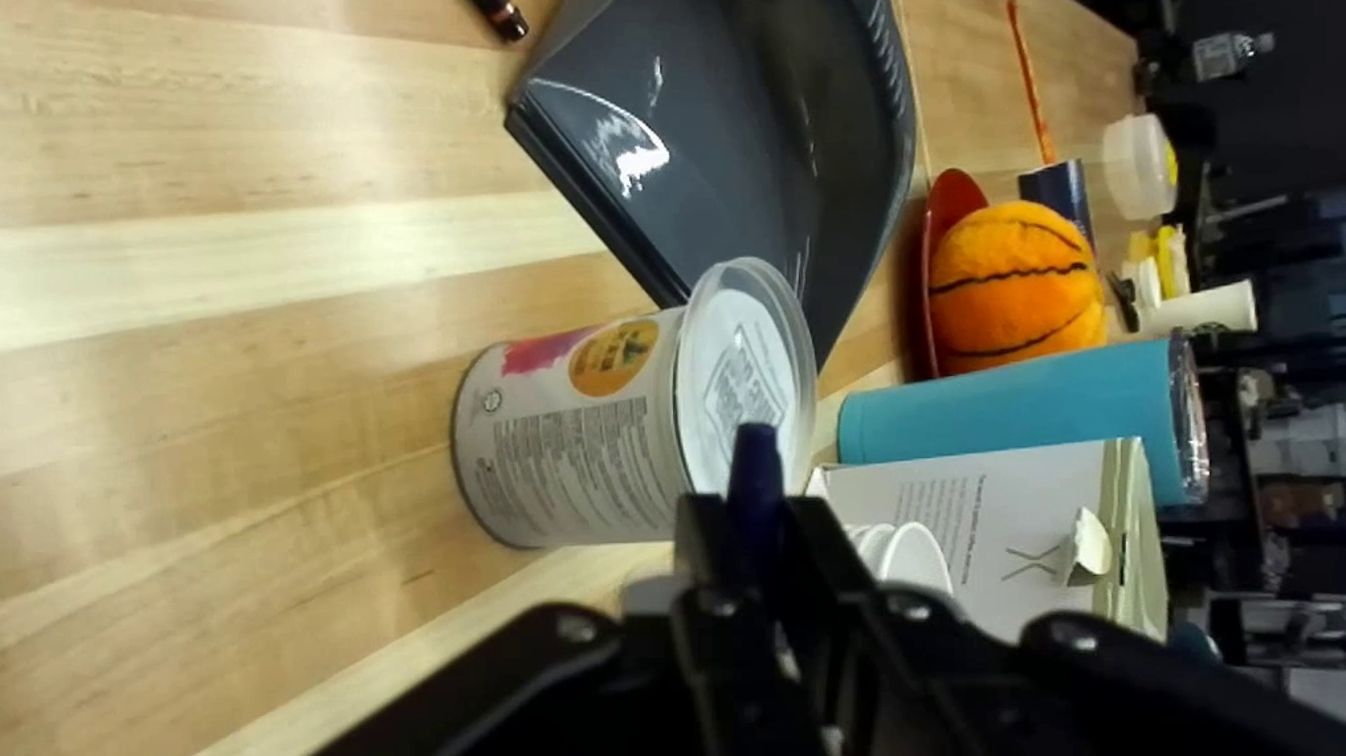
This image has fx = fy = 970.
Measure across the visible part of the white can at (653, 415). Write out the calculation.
Real size ≈ 12.4 cm
Opposite edges: (460, 486), (813, 357)
Apparent size = √((813 − 460)² + (486 − 357)²) = 376 px
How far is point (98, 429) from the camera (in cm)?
23.1
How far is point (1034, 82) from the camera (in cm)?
109.5
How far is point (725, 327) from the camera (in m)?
0.289
